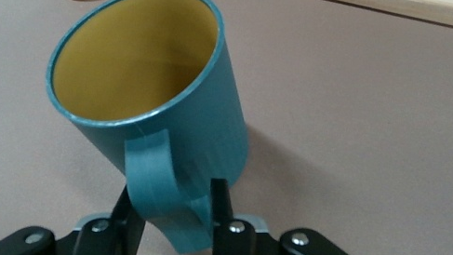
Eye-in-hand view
Estimate the cup's real width, not how big it looks in the image.
7 centimetres
Guess the length of the cup.
12 centimetres
